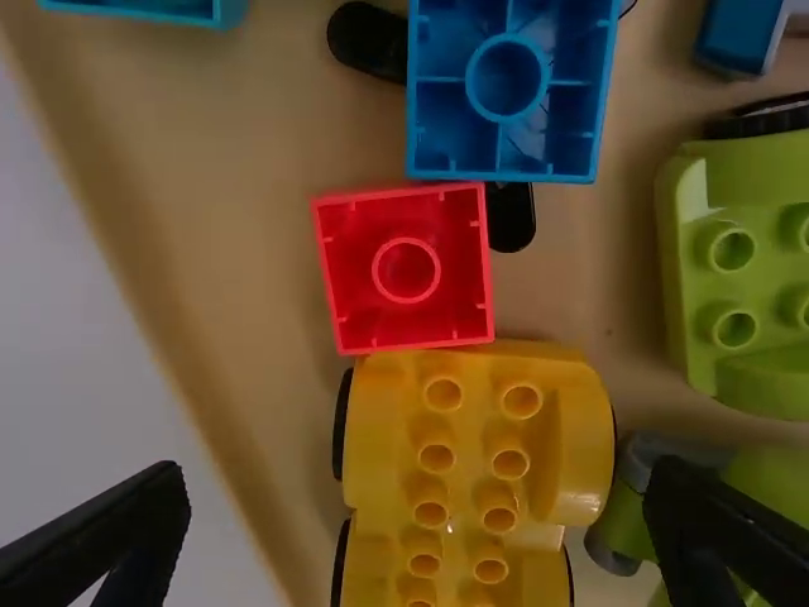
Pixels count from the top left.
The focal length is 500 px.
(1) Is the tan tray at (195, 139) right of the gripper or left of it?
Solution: left
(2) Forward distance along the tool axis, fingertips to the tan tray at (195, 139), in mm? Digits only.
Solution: 48
